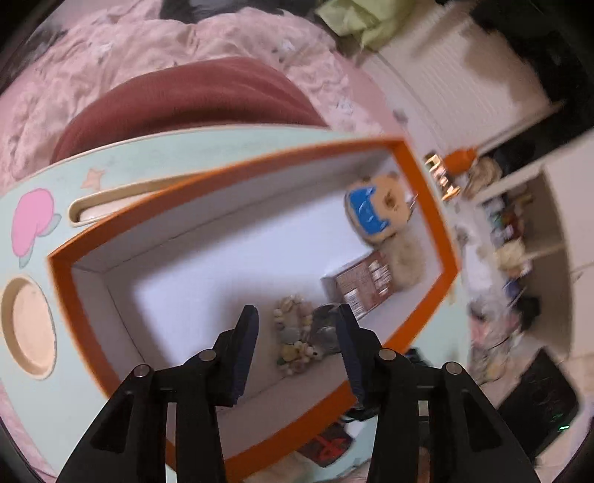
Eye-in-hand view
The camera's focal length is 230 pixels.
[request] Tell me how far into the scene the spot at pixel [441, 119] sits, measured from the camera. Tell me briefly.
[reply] Maybe 60.9 cm.
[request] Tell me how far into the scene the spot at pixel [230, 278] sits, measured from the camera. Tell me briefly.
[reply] Maybe 15.0 cm.
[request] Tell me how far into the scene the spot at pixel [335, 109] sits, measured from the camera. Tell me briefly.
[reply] Maybe 46.2 cm.
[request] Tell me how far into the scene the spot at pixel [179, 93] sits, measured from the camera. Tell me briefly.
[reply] Maybe 14.3 cm.
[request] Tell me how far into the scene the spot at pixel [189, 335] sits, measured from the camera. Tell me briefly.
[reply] Maybe 13.3 cm.
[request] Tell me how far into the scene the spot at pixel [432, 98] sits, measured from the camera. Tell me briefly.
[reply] Maybe 59.7 cm.
